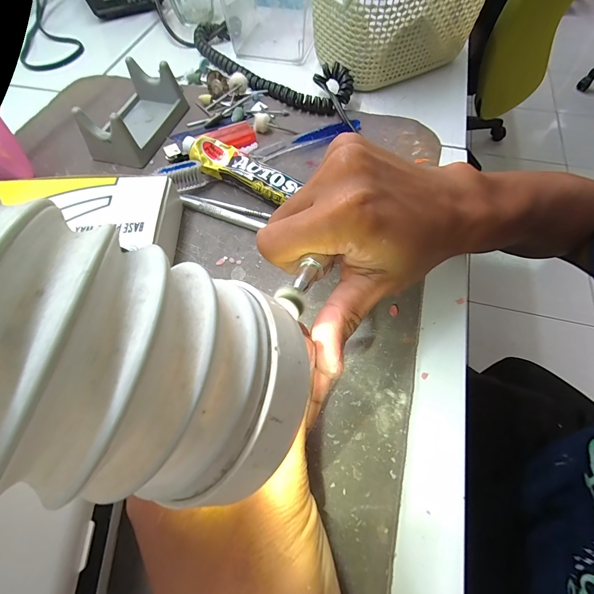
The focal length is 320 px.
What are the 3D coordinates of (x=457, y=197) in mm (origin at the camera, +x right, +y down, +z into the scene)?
(90, -56, 179)

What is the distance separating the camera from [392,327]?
202 mm

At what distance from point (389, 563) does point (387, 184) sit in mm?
173

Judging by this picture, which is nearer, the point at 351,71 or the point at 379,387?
the point at 379,387

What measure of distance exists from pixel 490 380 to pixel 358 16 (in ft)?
1.415

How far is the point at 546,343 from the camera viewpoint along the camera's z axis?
100.9 centimetres

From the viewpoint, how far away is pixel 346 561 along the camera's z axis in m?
0.146

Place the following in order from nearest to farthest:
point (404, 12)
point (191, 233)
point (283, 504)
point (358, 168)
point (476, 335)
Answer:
point (283, 504), point (358, 168), point (191, 233), point (404, 12), point (476, 335)

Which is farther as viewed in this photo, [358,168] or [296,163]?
[296,163]

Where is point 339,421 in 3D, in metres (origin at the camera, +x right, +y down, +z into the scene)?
(0.023, 0.068, 0.175)

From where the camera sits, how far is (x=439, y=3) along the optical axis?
0.907 ft

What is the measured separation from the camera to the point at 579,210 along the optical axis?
256mm

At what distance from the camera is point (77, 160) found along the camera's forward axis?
0.943ft

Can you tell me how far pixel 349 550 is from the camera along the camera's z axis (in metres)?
0.148

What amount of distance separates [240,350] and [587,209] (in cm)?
32.3

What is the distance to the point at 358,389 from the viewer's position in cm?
18.3

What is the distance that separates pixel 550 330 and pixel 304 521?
1222mm

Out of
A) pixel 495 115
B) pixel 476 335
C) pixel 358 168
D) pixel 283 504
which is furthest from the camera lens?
pixel 495 115

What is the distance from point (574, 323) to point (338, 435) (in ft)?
3.896

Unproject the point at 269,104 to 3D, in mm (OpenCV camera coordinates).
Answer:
(-28, -195, 323)

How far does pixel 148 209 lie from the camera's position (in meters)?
0.212

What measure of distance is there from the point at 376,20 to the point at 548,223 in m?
0.221

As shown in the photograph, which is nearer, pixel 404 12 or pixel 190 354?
pixel 190 354
